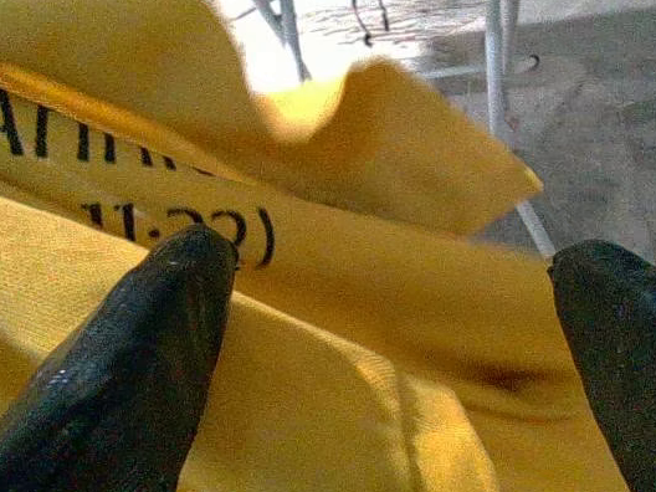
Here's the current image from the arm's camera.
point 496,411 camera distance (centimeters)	11.6
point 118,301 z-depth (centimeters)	7.0
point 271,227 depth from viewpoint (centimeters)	12.3
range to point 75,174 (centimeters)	11.4
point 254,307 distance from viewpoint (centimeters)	10.4
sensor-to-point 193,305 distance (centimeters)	7.8
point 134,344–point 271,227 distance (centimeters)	6.2
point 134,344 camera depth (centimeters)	6.4
